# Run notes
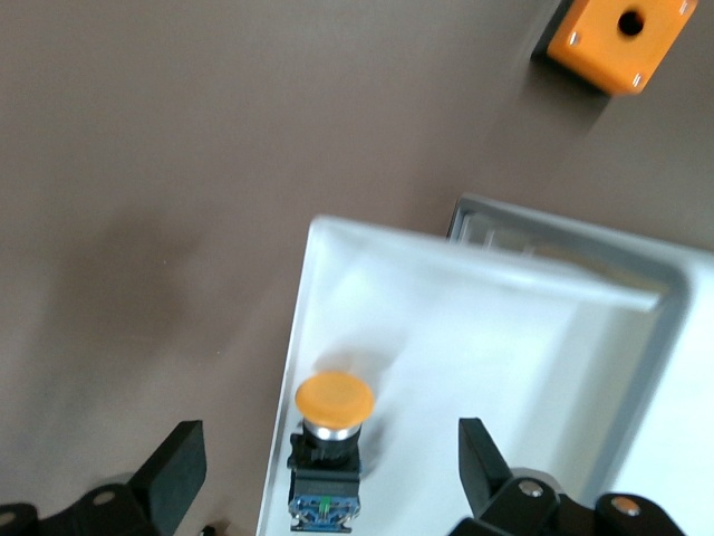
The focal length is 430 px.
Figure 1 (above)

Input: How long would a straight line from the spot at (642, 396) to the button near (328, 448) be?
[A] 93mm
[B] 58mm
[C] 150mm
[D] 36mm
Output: [C] 150mm
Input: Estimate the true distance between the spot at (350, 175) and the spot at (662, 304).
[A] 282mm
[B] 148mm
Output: [A] 282mm
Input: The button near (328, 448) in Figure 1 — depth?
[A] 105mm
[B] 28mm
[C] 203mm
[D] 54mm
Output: [C] 203mm
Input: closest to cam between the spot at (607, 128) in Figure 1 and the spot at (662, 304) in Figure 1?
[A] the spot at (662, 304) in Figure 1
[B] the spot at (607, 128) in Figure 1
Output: [A] the spot at (662, 304) in Figure 1
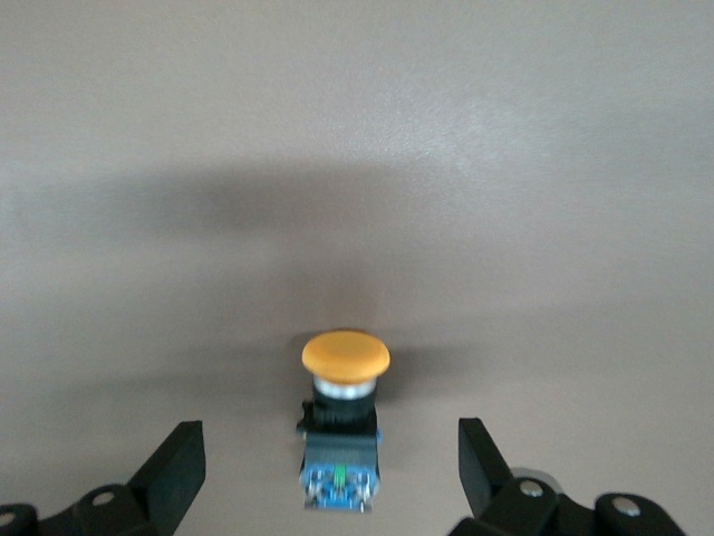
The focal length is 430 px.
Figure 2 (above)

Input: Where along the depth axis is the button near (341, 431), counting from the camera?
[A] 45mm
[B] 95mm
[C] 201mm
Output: [C] 201mm
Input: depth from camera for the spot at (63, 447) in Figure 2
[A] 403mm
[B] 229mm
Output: [B] 229mm
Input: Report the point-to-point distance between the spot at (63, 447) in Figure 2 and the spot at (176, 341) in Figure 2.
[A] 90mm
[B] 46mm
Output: [A] 90mm
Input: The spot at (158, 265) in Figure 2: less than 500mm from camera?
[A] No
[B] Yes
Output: [B] Yes
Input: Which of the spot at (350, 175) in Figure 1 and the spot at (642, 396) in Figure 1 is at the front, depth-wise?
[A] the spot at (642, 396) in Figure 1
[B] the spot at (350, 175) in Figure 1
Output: [A] the spot at (642, 396) in Figure 1
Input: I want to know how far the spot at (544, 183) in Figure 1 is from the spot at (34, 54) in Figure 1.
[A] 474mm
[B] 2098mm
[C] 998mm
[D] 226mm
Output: [A] 474mm
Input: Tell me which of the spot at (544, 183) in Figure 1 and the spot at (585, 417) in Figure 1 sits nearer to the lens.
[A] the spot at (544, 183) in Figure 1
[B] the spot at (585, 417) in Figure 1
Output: [B] the spot at (585, 417) in Figure 1
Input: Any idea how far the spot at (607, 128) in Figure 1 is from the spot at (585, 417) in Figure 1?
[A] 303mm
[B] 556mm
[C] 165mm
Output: [A] 303mm
